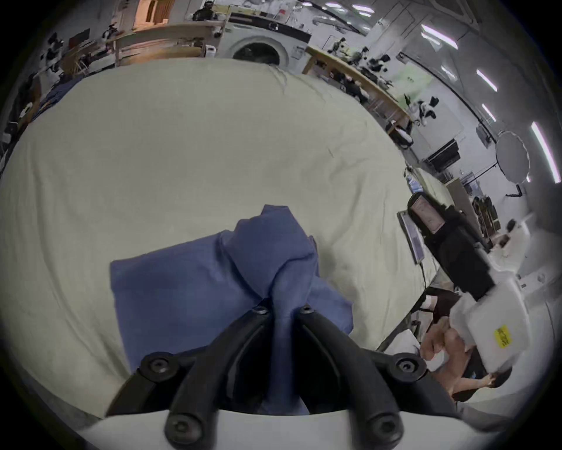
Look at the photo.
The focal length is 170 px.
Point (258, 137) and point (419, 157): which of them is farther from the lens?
point (419, 157)

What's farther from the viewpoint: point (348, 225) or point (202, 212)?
point (348, 225)

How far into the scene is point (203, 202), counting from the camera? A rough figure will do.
208 millimetres

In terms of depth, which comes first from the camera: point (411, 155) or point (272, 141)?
point (272, 141)

